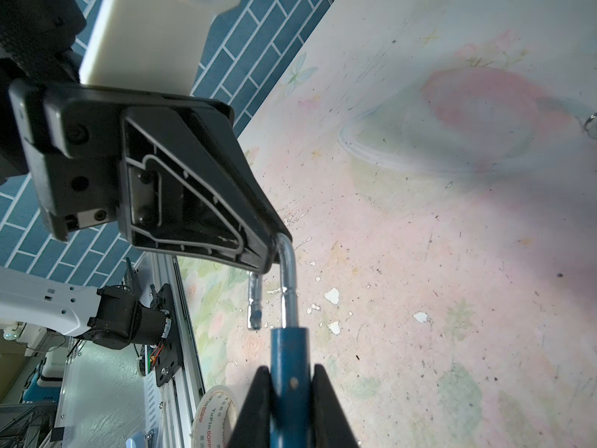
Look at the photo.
| distance camera to the surface at x=79, y=302 | 14.1 inches |
| closest between the surface at x=494, y=401 and the surface at x=56, y=258 | The surface at x=494, y=401 |
| farther one between the surface at x=425, y=235 and the surface at x=418, y=145 | The surface at x=418, y=145 |
| the surface at x=331, y=80 range from camera | 19.5 inches |
